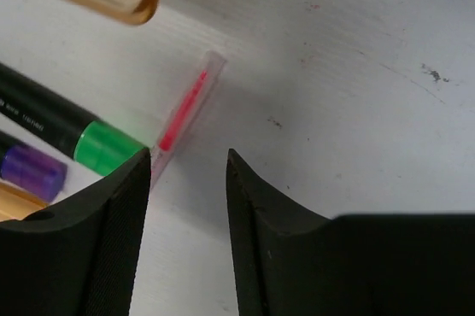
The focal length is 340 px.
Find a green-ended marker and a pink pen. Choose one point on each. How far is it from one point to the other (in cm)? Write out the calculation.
Green-ended marker: pixel (52, 118), depth ~ 16.5 cm
Pink pen: pixel (181, 118), depth ~ 15.8 cm
Gap in the image plane ~ 6.4 cm
Depth gap = 16.5 - 15.8 = 0.7 cm
Distance = sqrt(gap in the image plane**2 + depth gap**2) = sqrt(6.4**2 + 0.7**2) = 6.4 cm
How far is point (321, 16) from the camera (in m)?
0.122
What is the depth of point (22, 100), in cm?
16.6
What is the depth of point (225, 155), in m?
0.164
